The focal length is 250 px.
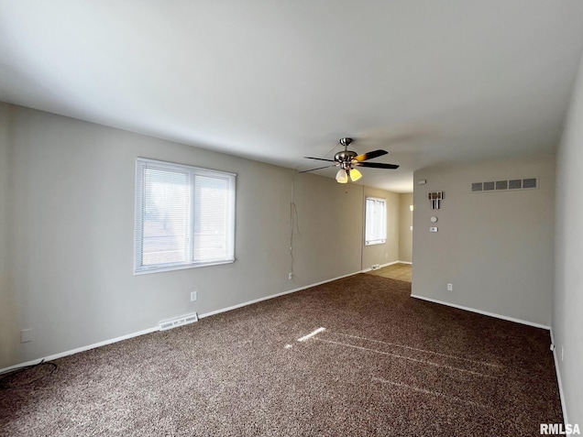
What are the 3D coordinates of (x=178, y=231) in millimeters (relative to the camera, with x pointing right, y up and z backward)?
(-1571, -178, -3425)

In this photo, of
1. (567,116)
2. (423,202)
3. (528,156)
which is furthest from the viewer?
(423,202)

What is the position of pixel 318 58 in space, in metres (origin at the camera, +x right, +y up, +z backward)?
(0.17, 1.03, -1.59)

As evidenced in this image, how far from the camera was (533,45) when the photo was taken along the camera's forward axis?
1.41 metres

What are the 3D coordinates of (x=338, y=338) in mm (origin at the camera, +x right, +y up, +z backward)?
(589, -1498, -3077)

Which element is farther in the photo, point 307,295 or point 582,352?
point 307,295

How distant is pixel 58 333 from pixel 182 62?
9.74ft

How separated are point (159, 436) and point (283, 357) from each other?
1259 millimetres

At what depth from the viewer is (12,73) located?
6.01 feet

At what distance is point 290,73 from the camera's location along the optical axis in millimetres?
1769

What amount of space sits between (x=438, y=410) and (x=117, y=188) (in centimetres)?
382

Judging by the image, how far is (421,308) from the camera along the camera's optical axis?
423 centimetres

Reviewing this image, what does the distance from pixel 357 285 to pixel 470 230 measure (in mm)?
2478

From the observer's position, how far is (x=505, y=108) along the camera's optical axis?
2203 millimetres

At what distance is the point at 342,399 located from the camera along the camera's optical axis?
2011mm

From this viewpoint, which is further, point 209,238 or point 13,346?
point 209,238

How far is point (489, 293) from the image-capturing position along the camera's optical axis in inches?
157

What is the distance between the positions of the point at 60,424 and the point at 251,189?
133 inches

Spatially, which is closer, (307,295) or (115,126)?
(115,126)

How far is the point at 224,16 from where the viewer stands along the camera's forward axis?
1276mm

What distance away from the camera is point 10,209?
234cm

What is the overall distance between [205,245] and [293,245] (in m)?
1.88

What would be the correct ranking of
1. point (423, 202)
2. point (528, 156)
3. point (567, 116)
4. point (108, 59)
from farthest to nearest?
point (423, 202) → point (528, 156) → point (567, 116) → point (108, 59)
